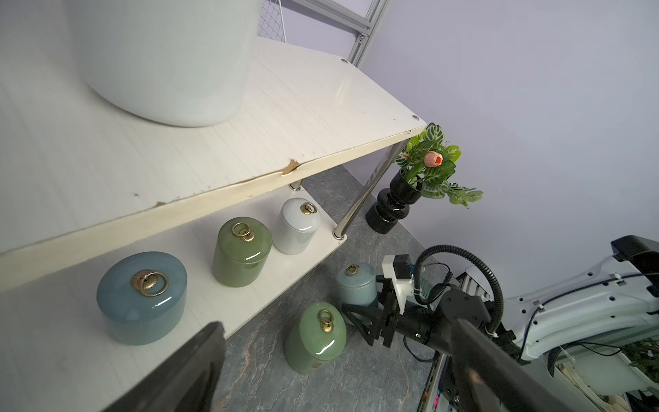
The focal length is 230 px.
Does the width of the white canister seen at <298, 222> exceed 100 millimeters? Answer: No.
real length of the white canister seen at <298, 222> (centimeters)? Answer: 10 centimeters.
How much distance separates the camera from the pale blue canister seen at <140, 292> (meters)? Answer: 0.23 meters.
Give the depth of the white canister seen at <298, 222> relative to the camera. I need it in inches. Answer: 15 inches.
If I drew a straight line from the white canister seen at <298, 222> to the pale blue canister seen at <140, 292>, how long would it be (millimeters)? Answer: 216 millimeters.
